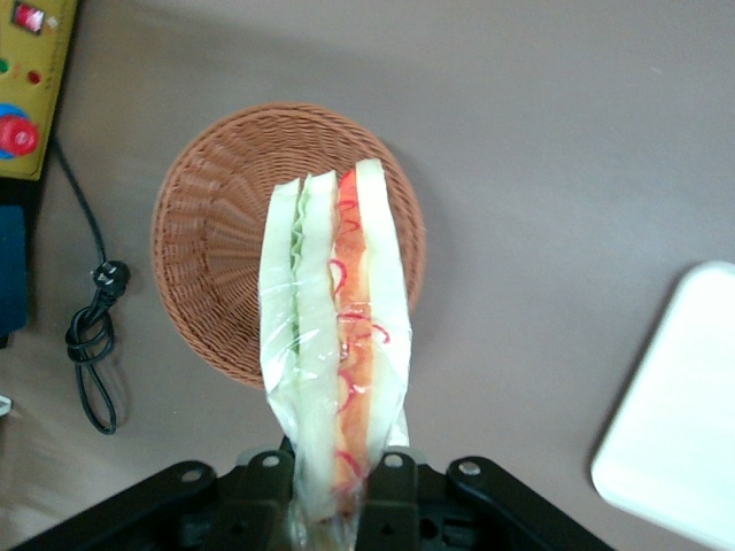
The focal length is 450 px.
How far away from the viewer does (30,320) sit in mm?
583

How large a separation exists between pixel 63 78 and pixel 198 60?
17.8 centimetres

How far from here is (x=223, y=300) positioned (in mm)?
512

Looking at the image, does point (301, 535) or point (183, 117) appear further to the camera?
point (183, 117)

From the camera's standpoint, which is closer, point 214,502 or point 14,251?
point 214,502

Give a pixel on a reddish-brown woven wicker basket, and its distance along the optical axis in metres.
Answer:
[219,230], 0.506 metres

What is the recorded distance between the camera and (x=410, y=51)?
45.6 cm

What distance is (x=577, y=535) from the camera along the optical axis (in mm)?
89

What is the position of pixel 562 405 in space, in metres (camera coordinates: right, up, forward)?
(0.202, -0.131, 0.468)

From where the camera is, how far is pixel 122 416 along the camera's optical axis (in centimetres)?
57.4

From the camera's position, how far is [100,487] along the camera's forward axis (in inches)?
23.36

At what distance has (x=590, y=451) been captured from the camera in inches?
18.42

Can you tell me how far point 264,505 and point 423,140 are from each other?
425 mm

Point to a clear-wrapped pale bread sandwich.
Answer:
(334, 346)

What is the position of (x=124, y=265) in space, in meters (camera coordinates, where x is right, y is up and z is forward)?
(-0.299, 0.019, 0.538)

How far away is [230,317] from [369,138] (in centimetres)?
25.6

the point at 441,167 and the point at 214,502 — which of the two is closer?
the point at 214,502

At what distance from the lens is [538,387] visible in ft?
1.544

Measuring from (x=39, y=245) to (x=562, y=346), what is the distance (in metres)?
0.642
